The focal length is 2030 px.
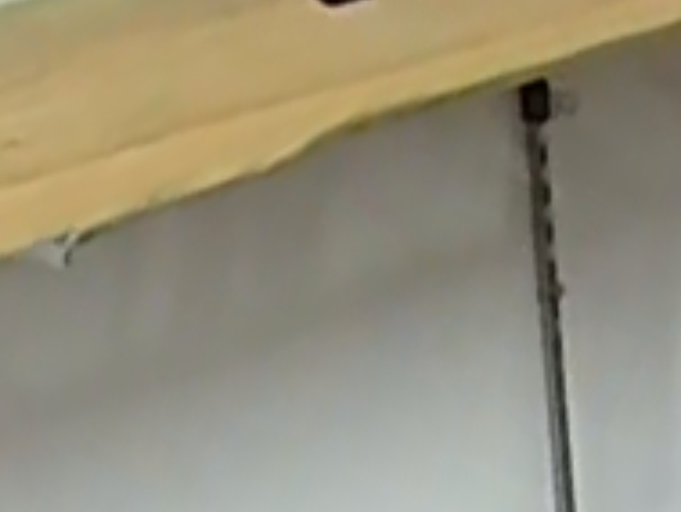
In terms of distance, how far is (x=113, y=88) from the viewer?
2.543 ft

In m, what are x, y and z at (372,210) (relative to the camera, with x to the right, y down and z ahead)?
(0.017, -0.023, 1.044)

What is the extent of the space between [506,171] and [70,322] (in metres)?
0.279

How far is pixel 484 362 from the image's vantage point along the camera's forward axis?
119.3cm

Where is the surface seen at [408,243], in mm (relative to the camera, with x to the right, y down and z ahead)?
(37, -7, 1089)

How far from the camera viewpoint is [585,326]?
126.3 cm

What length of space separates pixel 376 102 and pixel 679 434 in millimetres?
647

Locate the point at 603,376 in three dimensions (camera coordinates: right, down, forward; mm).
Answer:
(167, 77, 1290)

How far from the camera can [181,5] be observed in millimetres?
889

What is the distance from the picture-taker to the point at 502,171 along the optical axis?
1.130 m

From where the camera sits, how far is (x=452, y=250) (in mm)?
1120

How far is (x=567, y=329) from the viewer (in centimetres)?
125.6

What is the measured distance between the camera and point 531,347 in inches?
48.53

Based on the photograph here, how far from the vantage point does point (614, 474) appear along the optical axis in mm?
1323
